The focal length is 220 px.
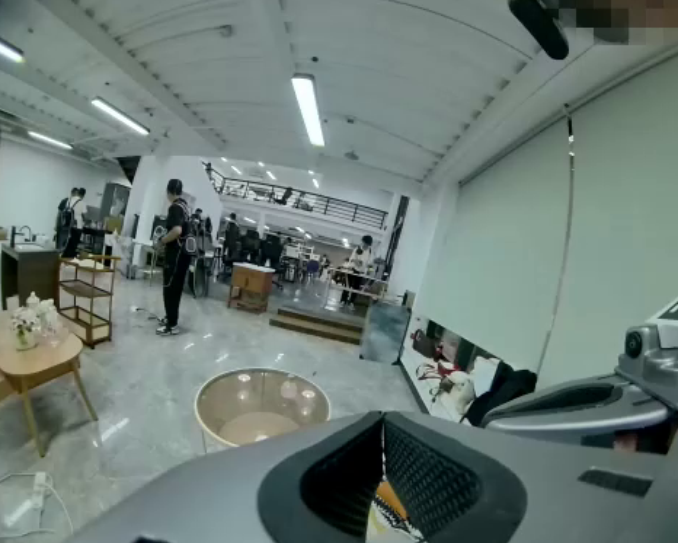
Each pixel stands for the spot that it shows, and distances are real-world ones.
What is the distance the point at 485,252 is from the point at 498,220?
305mm

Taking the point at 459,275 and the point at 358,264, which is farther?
the point at 358,264

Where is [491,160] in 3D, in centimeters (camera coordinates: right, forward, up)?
(148.4, 183.7, 119.6)

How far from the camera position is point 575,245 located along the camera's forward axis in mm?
792

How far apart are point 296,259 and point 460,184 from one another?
3620 millimetres

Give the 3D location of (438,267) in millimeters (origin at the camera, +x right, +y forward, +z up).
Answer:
(1241, 2581, 79)

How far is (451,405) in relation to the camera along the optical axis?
118.4 cm

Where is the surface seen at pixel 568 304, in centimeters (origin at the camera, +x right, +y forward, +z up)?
(118.4, 76.6, -13.3)

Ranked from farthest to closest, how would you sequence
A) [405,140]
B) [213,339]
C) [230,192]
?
[230,192], [405,140], [213,339]

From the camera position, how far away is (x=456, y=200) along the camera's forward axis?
255.3 centimetres

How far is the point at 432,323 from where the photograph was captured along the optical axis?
2414 mm

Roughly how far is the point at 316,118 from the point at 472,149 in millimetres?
1607

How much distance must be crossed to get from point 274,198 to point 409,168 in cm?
332.9

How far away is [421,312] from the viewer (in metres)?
2.566

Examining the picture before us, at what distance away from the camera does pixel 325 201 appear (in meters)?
5.289

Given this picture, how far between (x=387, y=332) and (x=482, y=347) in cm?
134.6

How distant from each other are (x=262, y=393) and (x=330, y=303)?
3362mm

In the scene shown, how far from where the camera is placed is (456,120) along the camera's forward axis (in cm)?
190.5

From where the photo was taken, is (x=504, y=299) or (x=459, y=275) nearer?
(x=504, y=299)

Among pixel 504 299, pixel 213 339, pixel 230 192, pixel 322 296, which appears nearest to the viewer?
pixel 504 299

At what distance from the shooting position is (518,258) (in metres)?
1.250

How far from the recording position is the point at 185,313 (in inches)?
111.34
